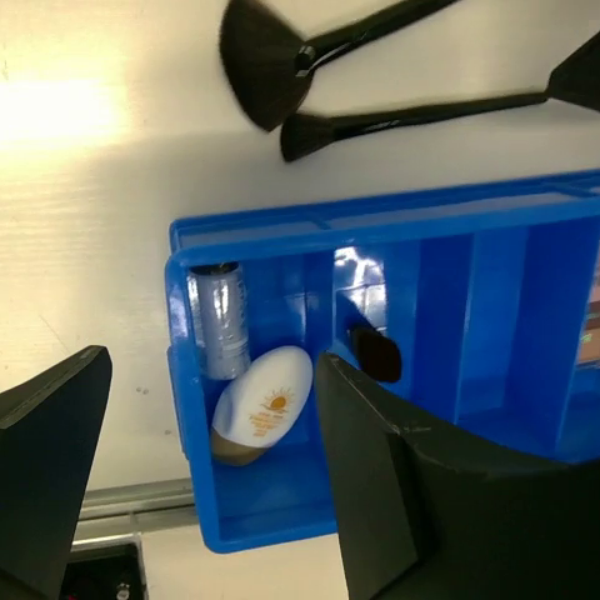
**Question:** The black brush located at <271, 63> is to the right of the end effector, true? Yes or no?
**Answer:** Yes.

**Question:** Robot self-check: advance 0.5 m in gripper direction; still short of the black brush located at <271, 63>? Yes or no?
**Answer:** No.

